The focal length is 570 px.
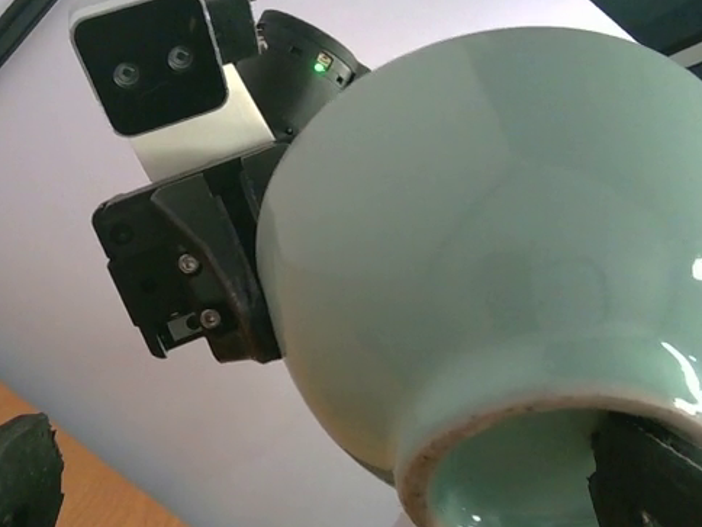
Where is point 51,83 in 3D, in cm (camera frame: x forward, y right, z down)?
(75.7, -42.0, -25.2)

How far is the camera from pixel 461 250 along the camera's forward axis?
9.6cm

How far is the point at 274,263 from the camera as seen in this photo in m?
0.125

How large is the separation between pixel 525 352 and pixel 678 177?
0.134ft

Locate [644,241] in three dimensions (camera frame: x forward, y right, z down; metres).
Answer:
(0.094, 0.047, -0.004)

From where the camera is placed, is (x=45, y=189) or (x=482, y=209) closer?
(x=482, y=209)

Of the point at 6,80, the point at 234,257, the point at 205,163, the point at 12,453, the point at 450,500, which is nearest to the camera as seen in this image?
the point at 12,453

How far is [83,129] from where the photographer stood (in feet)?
2.515

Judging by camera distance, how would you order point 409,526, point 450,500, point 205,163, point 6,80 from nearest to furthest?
point 450,500 → point 205,163 → point 409,526 → point 6,80

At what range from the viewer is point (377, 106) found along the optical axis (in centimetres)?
11.0

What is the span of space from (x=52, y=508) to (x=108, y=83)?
130 millimetres

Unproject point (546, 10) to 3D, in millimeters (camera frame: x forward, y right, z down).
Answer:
(822, 282, -366)

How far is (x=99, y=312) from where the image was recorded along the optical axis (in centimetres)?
77.9

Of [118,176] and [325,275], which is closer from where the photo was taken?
[325,275]

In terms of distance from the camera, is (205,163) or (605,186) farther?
(205,163)

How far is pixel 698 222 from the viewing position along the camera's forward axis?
0.097 metres

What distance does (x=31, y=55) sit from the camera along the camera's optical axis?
0.751m

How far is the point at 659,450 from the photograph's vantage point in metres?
0.080

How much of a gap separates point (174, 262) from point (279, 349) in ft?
0.264

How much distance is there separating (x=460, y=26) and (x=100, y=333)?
672 mm

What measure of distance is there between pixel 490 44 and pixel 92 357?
797 millimetres

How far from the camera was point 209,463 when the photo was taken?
0.807 metres

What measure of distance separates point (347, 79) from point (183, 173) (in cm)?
11.7
